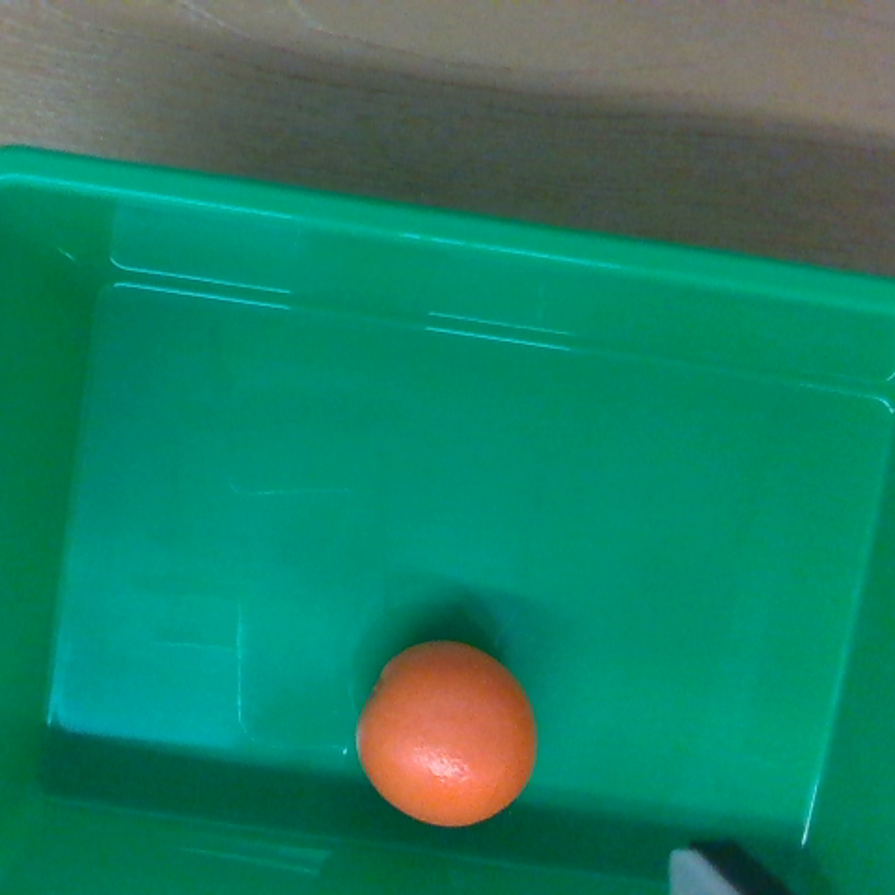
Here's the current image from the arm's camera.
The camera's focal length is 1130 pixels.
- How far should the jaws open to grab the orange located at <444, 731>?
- The width of the orange located at <444, 731> is 6.8 cm.
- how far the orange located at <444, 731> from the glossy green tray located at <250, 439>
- Measured in 3D, the distance from the orange located at <444, 731> to the glossy green tray located at <250, 439> is 14.5 cm.
